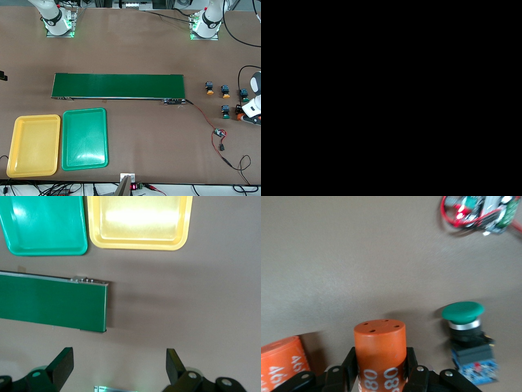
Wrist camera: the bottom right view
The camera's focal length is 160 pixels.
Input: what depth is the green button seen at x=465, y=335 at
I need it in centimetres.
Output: 15.2 cm
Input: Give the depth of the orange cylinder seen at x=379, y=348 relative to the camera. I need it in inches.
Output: 4.7 in
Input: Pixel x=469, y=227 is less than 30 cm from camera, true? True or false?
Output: true
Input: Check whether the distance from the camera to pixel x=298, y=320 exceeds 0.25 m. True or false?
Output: false
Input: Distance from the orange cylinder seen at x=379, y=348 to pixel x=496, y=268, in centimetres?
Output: 14.3 cm
